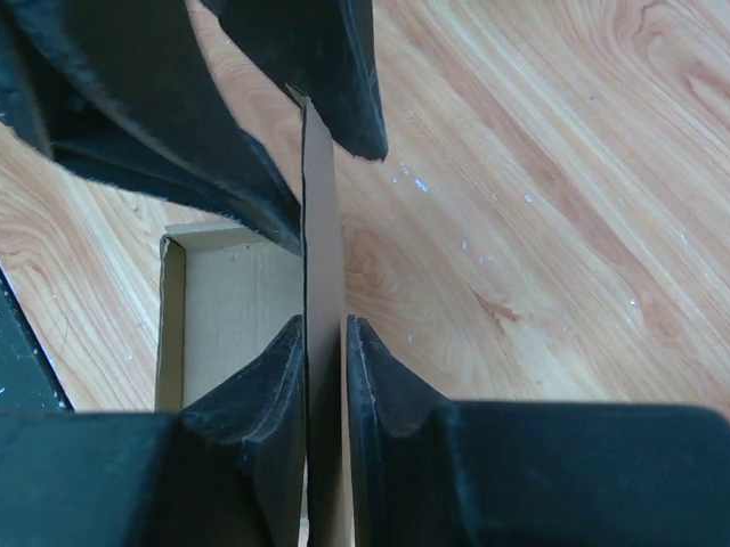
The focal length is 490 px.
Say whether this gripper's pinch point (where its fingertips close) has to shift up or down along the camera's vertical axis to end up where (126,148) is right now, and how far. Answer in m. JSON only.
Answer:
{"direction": "up", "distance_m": 0.047}

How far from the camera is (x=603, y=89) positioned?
10.32 inches

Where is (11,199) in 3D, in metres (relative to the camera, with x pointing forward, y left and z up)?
(0.259, 0.199, 0.042)

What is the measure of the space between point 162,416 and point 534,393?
226 millimetres

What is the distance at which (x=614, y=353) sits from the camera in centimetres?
23.7

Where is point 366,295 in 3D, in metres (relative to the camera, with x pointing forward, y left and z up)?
(0.245, 0.000, -0.011)

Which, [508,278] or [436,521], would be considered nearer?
[436,521]

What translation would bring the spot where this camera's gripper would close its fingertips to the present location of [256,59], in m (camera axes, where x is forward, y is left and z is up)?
(0.002, 0.017, 0.084)

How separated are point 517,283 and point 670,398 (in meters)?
0.08

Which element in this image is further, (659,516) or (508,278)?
(508,278)

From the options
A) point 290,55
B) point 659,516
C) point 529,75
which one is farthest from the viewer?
point 529,75

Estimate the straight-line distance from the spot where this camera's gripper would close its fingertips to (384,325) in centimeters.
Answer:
9.8

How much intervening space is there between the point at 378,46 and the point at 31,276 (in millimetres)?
228

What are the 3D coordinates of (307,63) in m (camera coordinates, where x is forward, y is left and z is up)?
(0.139, 0.017, 0.060)

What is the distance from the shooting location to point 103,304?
247mm

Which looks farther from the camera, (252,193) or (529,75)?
(529,75)

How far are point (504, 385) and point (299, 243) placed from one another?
139 mm

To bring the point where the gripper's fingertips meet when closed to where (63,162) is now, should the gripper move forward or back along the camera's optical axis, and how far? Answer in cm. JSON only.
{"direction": "back", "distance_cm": 3.1}

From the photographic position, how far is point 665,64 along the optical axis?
0.26 metres

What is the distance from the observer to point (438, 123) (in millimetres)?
261

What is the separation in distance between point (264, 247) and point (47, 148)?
144 mm

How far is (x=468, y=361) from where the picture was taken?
9.38 inches

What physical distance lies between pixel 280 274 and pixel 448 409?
0.22 meters

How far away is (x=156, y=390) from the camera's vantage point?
0.23 meters

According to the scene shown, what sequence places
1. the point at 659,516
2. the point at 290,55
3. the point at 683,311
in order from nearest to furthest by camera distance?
the point at 659,516, the point at 290,55, the point at 683,311

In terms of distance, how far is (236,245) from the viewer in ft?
0.82

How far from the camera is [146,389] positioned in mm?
239
